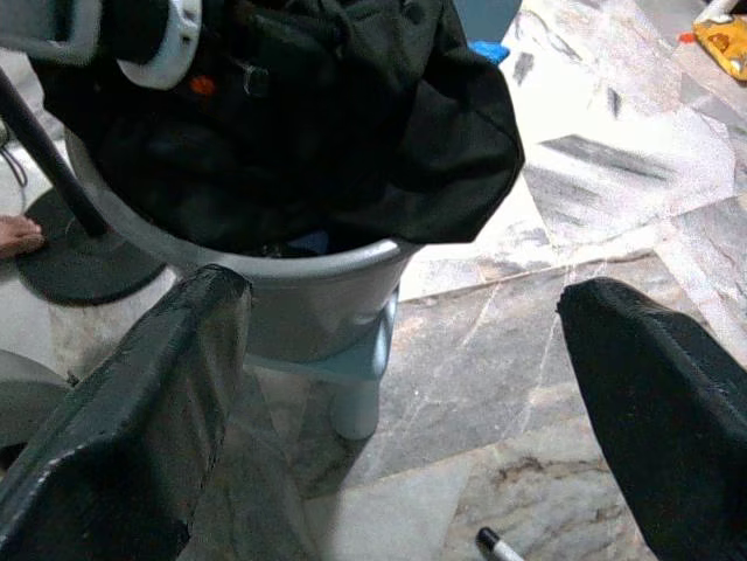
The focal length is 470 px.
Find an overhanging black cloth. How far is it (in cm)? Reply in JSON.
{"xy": [445, 139], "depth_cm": 32.4}
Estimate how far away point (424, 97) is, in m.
0.314
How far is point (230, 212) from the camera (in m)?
0.298
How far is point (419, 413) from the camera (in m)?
0.819
